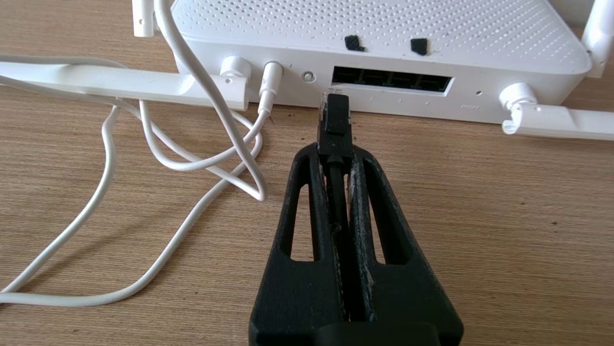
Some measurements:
- Estimate, in the real 3D scene, the distance from the spot at 291,0 to the spot at 381,60. Answer in cm. Roughly is fine.
- approx. 6 centimetres
- Estimate, in the real 3D scene, the distance from the spot at 581,290 to the spot at 312,1. Answer in cm. Roughly is fine.
- approx. 18 centimetres
- Estimate, in the real 3D scene, the distance from the spot at 612,214 to the spot at 546,84. Answer in cm. Roughly is fine.
- approx. 7 centimetres
